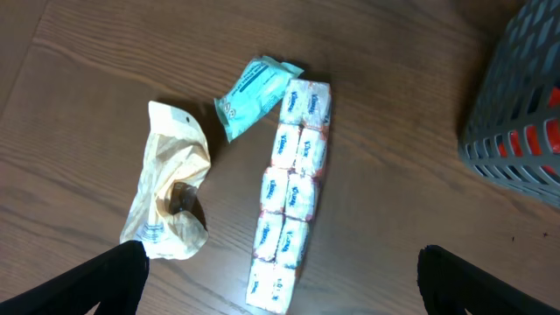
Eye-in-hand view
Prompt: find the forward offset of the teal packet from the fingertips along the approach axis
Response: Around 11.7 inches.

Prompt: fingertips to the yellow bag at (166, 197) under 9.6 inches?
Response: No.

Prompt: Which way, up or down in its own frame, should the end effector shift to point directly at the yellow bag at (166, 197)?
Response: Down.

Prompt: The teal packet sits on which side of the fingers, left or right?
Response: Left.

